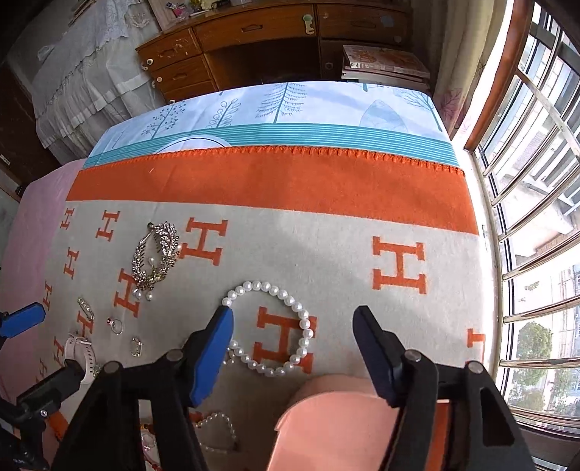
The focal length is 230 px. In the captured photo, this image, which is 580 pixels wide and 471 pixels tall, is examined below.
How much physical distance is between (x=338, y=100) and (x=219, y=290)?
0.889 feet

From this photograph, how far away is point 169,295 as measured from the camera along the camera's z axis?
0.189 m

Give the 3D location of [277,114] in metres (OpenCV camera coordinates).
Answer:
(-0.016, -0.156, 0.267)

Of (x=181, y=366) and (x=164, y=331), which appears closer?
(x=181, y=366)

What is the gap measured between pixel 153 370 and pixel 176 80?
1.255 metres

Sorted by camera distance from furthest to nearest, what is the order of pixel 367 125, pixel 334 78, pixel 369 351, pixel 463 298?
pixel 334 78
pixel 367 125
pixel 463 298
pixel 369 351

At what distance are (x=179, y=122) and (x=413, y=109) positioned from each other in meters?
0.343

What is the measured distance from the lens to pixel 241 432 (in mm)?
132

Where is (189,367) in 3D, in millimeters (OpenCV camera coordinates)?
(-36, 46, 67)

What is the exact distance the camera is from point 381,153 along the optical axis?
21.7 cm

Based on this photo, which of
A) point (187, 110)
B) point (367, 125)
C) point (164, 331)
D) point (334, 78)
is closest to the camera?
point (164, 331)

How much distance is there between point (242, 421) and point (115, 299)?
0.608 feet

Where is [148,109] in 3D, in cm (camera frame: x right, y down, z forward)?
(-79.6, -72.5, 99.1)

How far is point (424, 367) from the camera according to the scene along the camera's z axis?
0.061 meters

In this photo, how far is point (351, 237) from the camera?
18.6cm

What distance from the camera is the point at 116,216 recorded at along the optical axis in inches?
9.63

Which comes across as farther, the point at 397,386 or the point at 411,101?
the point at 411,101

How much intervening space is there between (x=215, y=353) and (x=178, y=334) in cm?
11.6

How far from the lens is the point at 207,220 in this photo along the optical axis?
21.4 cm

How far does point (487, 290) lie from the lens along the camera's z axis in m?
0.146

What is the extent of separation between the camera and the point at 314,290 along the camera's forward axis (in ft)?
0.567

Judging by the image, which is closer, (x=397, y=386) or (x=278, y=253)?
(x=397, y=386)

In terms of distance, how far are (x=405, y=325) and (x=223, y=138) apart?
0.912ft
